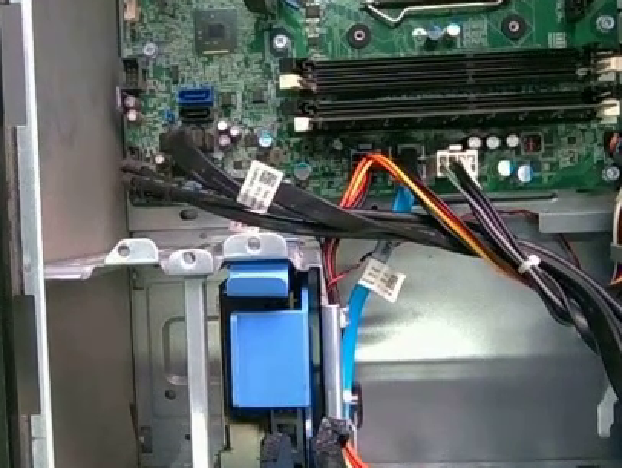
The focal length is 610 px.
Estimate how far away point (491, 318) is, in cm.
31.6
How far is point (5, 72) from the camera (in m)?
0.156
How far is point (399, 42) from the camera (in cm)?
29.9
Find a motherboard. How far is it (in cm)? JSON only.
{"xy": [333, 5], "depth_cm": 30.1}
